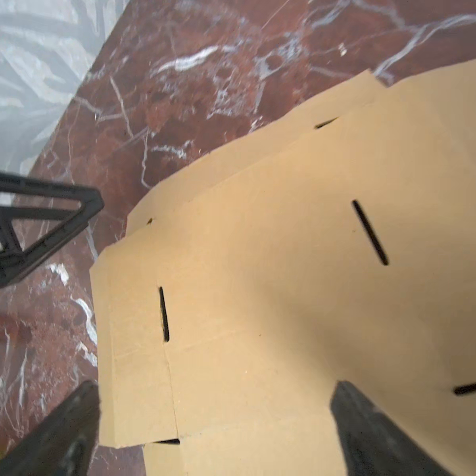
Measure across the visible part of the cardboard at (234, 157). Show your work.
True span: about 24.6 cm
Edge pixels: (128, 216), (377, 79)
Span in pixels = sqrt((377 - 128)^2 + (216 - 79)^2) = 284 px
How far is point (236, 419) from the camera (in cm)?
17.0
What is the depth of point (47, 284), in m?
0.332
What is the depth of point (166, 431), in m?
0.188
